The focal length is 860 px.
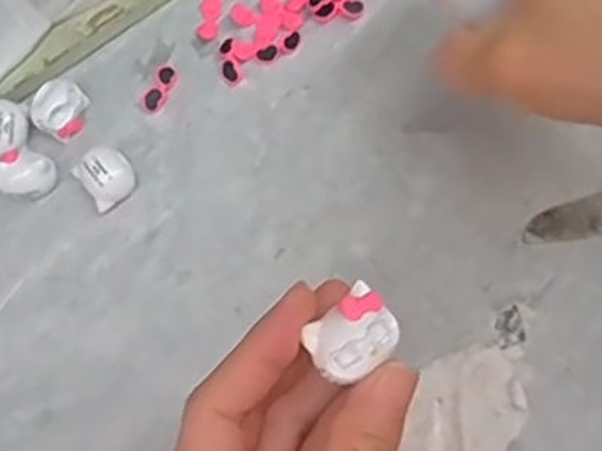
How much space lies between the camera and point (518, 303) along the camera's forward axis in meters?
0.365

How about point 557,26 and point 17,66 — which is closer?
point 557,26

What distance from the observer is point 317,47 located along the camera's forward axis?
406 millimetres

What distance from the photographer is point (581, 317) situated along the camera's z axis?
36.5 cm

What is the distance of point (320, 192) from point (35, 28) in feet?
0.496

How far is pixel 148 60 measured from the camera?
1.336ft

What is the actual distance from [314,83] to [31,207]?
0.142 m

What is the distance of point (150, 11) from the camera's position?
41.0 cm

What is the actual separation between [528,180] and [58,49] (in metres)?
0.223

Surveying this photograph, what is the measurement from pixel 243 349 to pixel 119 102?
0.201 m

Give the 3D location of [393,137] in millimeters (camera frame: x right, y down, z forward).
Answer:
(42, -40, 390)

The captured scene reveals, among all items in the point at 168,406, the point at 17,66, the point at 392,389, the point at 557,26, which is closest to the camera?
the point at 392,389

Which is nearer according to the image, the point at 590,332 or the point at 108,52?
the point at 590,332

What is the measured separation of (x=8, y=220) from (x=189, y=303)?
0.093m

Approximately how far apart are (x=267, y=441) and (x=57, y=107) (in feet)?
0.650

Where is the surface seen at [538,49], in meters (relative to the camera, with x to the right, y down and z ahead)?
(0.081, -0.060, 0.295)

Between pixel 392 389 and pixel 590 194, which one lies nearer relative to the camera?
pixel 392 389

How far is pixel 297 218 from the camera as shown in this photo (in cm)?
38.0

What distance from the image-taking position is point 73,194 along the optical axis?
38.6 centimetres

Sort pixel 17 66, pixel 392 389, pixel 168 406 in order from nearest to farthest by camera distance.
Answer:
1. pixel 392 389
2. pixel 168 406
3. pixel 17 66

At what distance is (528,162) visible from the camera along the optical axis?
38.5 centimetres

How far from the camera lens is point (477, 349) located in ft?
1.172

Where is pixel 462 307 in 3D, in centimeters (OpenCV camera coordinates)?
(6.8, 3.4, 36.4)
